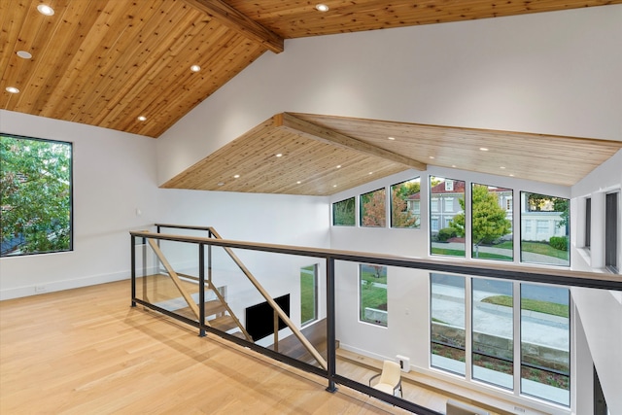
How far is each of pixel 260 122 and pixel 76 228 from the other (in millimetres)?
3872

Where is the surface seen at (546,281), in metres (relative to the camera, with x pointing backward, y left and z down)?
(-1.49, -1.08, 0.34)

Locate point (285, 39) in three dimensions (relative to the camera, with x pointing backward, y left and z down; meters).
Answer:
(-4.70, 0.37, -2.43)

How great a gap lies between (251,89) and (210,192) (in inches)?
144

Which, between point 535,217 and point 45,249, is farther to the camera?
point 535,217

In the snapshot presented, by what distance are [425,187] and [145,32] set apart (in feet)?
27.9

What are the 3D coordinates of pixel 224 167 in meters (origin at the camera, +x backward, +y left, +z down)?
(-6.70, 1.77, -0.82)

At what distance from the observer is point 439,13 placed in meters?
3.18

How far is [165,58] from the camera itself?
4543 mm

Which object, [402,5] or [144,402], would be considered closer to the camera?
[144,402]

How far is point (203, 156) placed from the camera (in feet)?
19.8

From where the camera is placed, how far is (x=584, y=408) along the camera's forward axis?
632cm

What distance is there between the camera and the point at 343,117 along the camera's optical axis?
422 cm

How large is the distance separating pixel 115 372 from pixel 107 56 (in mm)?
3880

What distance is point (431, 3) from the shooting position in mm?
3062

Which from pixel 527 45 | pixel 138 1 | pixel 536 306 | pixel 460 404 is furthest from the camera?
pixel 536 306

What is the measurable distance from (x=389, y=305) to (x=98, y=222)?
20.9ft

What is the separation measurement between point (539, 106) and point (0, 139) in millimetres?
7240

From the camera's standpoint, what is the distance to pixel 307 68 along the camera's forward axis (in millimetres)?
4516

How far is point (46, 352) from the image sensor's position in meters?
3.12

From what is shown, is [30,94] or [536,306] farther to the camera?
[536,306]

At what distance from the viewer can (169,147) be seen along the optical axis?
6.82 meters

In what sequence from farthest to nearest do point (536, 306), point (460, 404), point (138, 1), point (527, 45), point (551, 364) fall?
point (551, 364)
point (536, 306)
point (138, 1)
point (527, 45)
point (460, 404)
